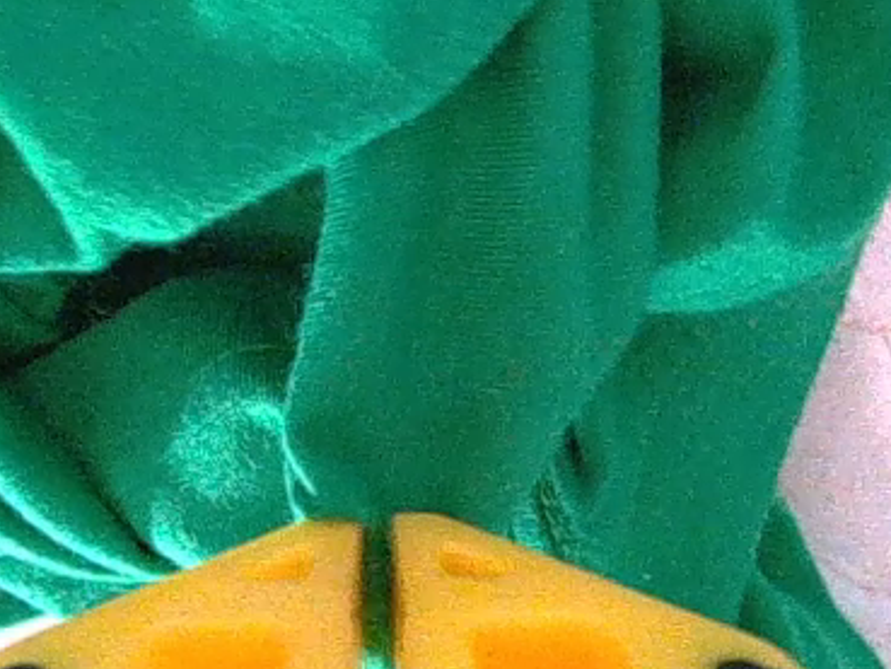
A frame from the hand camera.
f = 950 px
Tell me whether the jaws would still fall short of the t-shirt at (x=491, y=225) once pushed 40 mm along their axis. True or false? false
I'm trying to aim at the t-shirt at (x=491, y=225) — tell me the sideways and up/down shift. You'd go 12 mm right and 28 mm up.
